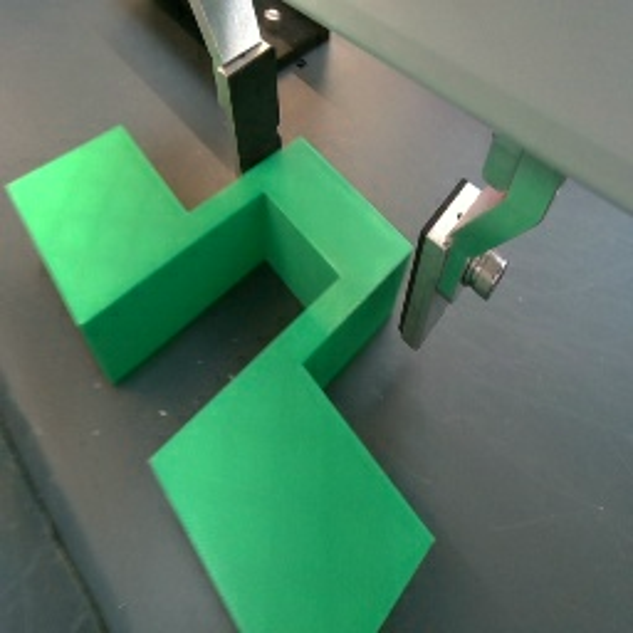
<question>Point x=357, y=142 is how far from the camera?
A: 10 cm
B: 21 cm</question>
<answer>B</answer>
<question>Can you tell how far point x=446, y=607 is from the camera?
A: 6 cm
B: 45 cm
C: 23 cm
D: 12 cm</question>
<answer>D</answer>
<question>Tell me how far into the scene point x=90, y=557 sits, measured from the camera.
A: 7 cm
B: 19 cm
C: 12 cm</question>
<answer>C</answer>
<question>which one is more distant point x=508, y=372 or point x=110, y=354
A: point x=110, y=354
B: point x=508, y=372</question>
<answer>B</answer>
